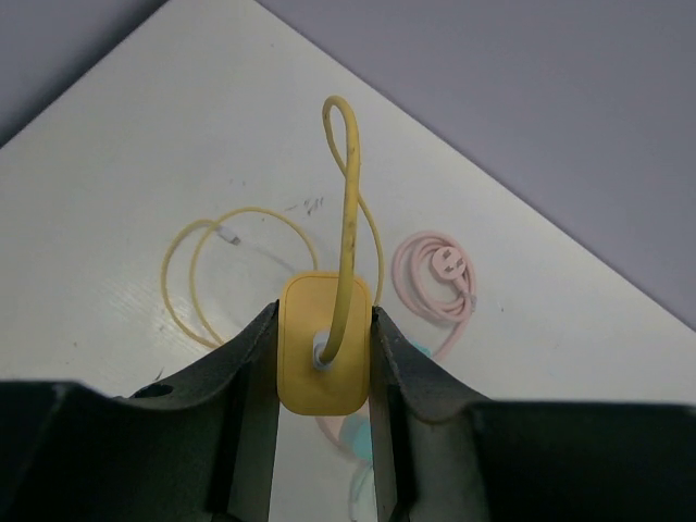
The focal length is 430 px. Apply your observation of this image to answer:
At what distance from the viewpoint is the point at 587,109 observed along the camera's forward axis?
0.39m

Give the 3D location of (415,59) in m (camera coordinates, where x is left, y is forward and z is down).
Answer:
(-0.072, 0.439, -0.212)

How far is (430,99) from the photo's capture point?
47.5 cm

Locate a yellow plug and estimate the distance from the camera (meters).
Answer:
[323,346], 0.128 meters

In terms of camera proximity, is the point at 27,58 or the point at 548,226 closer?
the point at 27,58

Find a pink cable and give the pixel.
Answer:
(440, 277)

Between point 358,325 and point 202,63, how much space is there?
418mm

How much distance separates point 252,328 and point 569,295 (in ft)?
1.66

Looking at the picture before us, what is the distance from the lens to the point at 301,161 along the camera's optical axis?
1.483 feet

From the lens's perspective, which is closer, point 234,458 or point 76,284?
point 234,458

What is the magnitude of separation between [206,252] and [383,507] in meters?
0.34

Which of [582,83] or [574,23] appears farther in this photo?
[582,83]

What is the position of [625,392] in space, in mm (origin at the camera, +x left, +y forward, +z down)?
(-342, 514, 157)

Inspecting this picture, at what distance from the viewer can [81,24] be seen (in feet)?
1.25

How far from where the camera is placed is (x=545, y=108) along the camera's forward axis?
0.41 metres

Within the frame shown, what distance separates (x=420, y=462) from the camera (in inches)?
2.25

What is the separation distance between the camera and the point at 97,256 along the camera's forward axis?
0.37 metres

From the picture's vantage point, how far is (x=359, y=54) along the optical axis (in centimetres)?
47.1

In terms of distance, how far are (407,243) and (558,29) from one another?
0.767 feet
